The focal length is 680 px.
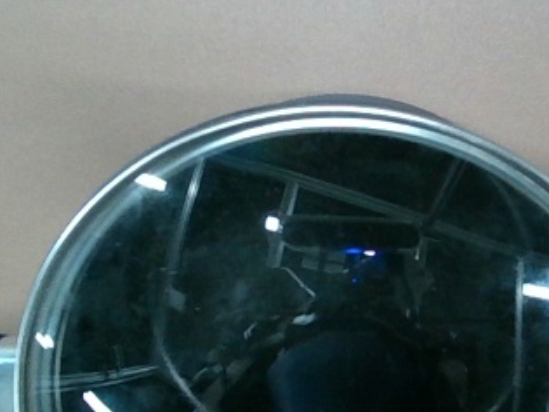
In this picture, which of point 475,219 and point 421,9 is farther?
point 421,9

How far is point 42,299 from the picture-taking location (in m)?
0.183

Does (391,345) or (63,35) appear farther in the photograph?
(63,35)

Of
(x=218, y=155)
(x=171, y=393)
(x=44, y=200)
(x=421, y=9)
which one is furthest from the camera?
(x=44, y=200)

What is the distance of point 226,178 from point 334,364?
0.057 meters

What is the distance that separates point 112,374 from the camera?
0.193 metres

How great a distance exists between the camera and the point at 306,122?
163mm

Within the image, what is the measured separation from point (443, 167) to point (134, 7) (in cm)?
12.7

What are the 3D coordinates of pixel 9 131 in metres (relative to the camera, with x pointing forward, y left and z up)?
(0.258, 0.094, 0.027)

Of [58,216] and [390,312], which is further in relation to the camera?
[58,216]

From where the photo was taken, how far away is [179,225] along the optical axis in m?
0.182

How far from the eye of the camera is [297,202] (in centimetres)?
18.3

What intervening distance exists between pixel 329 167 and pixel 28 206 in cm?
13.6

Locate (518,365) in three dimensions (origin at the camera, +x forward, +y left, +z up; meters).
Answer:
(0.183, -0.070, -0.046)

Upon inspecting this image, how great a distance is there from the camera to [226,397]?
0.190 m

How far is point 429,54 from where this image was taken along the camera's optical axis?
23.0cm

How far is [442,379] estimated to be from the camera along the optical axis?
0.187m

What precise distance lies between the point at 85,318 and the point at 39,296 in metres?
0.013

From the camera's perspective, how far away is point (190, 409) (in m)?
0.191

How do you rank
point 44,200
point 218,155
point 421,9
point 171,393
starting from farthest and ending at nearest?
point 44,200
point 421,9
point 171,393
point 218,155

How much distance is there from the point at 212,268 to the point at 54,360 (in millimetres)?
49

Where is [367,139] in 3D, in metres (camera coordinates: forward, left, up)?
(0.172, -0.024, 0.017)

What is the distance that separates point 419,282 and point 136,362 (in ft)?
0.270
